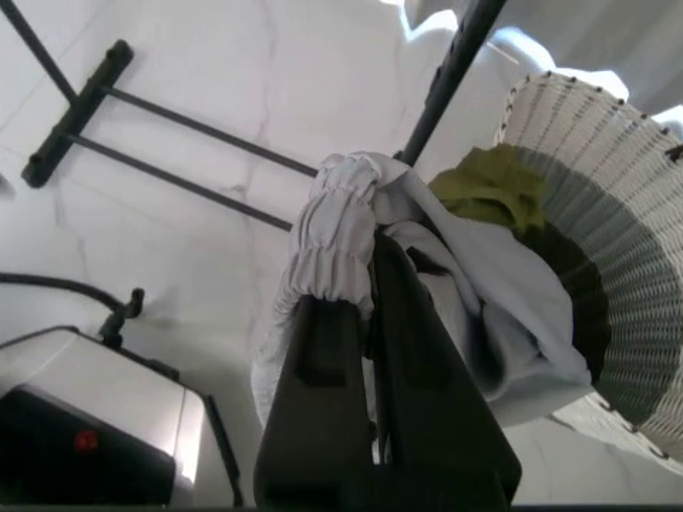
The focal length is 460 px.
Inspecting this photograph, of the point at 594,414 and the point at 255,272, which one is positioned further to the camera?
the point at 255,272

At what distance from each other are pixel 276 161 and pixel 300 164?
0.183 ft

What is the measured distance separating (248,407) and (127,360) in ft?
0.979

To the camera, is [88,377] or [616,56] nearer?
[88,377]

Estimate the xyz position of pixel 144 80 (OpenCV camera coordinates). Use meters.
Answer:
(-0.477, -0.425, 1.079)

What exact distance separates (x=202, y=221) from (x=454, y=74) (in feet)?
2.111

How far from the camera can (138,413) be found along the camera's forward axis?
24.71 inches

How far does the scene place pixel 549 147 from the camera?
0.765m

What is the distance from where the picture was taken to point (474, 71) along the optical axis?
120.0cm

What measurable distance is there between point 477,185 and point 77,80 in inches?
39.47

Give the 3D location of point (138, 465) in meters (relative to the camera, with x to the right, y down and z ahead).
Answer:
(-0.275, 0.284, 0.604)

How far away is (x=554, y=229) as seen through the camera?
898 millimetres

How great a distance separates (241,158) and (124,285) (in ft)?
1.241

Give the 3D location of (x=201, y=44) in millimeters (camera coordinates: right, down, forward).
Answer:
(-352, -530, 1127)

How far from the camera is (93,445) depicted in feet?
1.957

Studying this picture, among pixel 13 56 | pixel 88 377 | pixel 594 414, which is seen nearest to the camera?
pixel 594 414

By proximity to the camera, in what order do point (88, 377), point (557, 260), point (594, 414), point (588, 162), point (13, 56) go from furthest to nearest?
point (13, 56), point (557, 260), point (588, 162), point (88, 377), point (594, 414)

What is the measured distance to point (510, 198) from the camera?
0.500m

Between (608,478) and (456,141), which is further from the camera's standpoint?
(456,141)

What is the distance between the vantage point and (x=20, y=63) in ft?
3.465

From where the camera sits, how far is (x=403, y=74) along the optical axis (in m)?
1.172

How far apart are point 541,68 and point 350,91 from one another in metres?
0.510

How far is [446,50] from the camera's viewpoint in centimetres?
120.8
